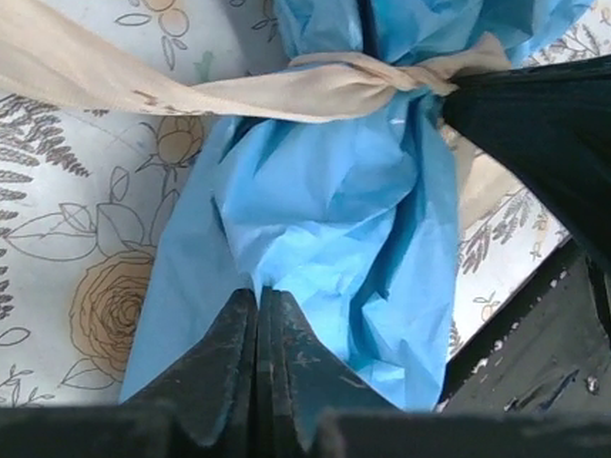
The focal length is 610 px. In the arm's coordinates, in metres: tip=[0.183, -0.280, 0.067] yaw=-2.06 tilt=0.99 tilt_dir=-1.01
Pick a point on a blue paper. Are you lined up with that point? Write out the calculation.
Blue paper: pixel (315, 212)
Where the gripper would land if lowered vertically: (159, 276)
Offset right in the image ≈ 0.019 m
Offset up in the image ≈ 0.022 m
Image right, in the arm's axes = (cos(yaw), sin(yaw)) = (cos(-2.06), sin(-2.06)) = (-0.470, -0.883)
Image up, in the arm's axes = (-sin(yaw), cos(yaw)) = (0.883, -0.470)
Move = offset right * image right + offset up * image up = 0.019 * (-0.470, -0.883) + 0.022 * (0.883, -0.470) = (0.010, -0.027) m
Goal = tip + move = (0.183, -0.280) + (0.010, -0.027) = (0.193, -0.307) m
Distance to move = sqrt(0.010^2 + (-0.027)^2) = 0.029 m
Lined up (within 0.02 m)? 0.029 >= 0.02, so no
